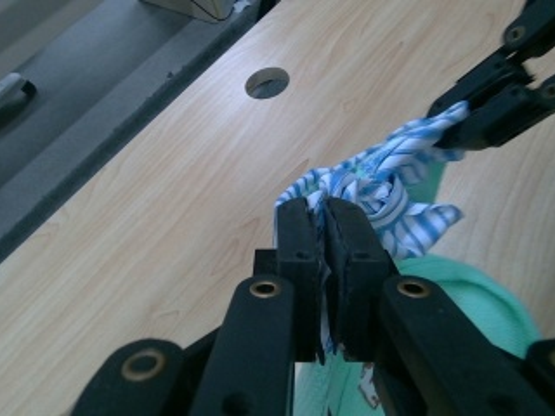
Estimate the camera's range to pixel (502,323). (Unit: cm) Just the number. -> 23.0
Who's farther from the camera here, pixel (430,169) or pixel (430,269)? -> pixel (430,269)
With pixel (191,257) as zero, what's the depth of pixel (163,115)? (Unit: cm) Just the number. -> 9.9
Tell me how far into the scene pixel (84,139) sits, measured from the camera. (Unit: cm) Just the number. -> 129.2
